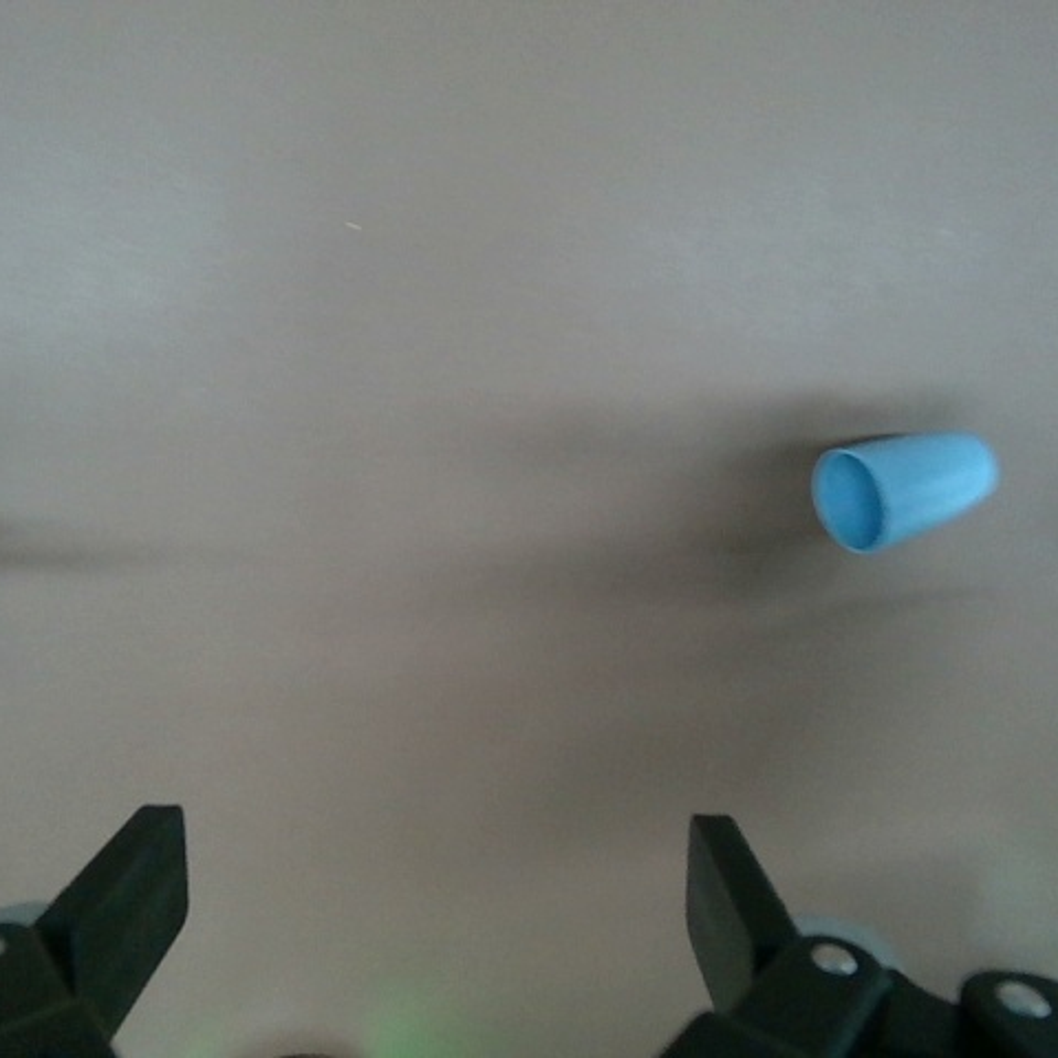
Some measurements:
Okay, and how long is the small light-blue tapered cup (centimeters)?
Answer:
about 13 centimeters
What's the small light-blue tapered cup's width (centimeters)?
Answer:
about 7 centimeters
